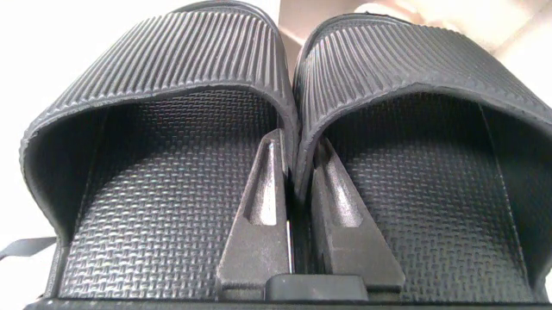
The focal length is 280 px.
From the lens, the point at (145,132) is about 0.140 metres away.
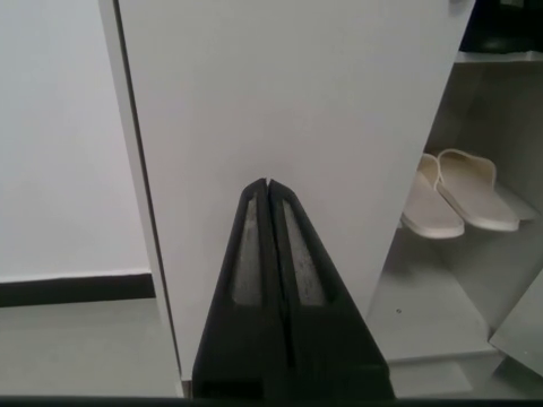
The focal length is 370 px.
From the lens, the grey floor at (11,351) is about 0.682 metres away.
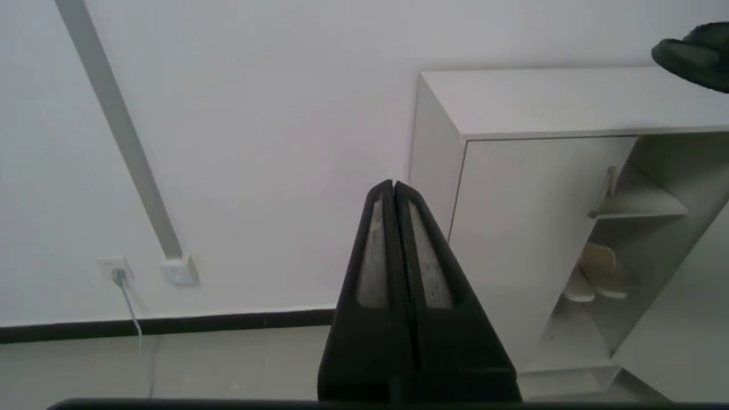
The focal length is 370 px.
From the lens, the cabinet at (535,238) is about 0.642 metres away.
